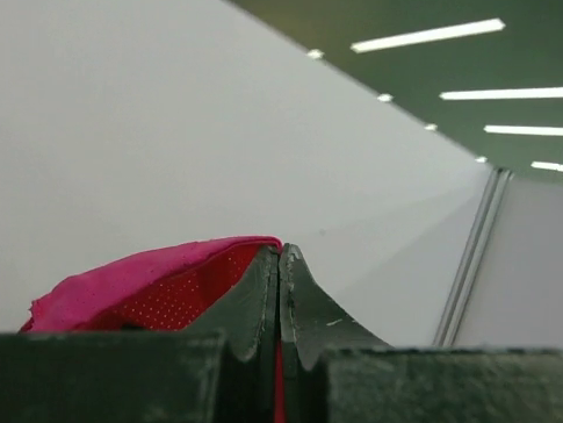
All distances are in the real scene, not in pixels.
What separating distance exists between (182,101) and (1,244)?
0.253 meters

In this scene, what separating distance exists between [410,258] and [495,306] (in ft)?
0.667

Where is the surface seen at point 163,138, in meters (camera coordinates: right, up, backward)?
(-0.142, 0.087, -0.541)

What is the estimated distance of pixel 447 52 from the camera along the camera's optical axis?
3.706 ft

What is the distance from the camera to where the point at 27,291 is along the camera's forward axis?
494mm

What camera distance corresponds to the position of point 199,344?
36 mm

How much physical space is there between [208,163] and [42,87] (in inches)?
8.12

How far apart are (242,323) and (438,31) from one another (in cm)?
118.3

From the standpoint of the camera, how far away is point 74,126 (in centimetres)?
48.6

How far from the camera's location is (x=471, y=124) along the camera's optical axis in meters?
1.233

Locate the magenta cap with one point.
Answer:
(149, 287)

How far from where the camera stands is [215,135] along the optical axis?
1.893ft

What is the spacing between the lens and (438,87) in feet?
3.715

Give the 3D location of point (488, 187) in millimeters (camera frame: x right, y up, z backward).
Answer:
(418, 48, -918)

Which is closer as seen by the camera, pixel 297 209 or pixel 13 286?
pixel 13 286

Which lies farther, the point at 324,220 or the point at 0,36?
the point at 324,220

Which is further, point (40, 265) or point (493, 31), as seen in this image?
point (493, 31)

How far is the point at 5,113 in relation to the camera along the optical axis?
44.8 centimetres
